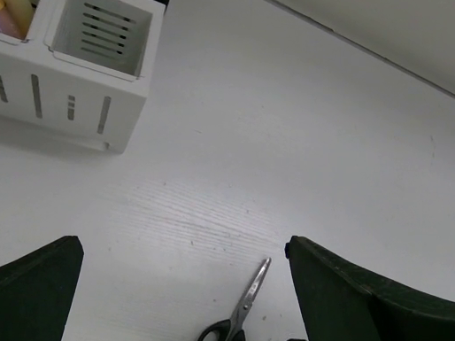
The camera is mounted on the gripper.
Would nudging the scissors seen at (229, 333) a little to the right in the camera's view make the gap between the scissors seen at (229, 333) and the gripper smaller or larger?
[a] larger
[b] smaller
[a]
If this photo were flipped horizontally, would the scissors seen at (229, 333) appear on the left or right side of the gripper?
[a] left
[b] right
[a]
